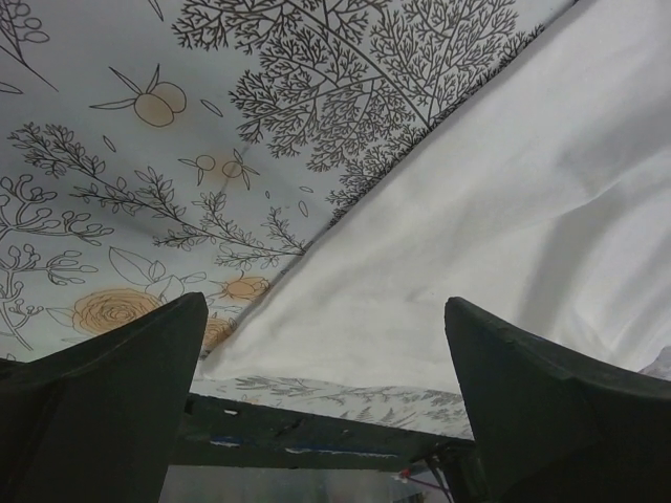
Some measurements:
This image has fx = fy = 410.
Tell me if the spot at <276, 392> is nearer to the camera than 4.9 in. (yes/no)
no
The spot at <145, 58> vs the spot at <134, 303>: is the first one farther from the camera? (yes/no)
no
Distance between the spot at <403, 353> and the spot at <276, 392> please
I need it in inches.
3.6 in
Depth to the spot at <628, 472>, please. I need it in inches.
2.4 in
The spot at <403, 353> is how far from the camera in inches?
11.3 in
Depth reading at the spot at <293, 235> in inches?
6.7 in
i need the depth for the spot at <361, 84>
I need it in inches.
4.9 in
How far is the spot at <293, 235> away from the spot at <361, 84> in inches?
2.6 in
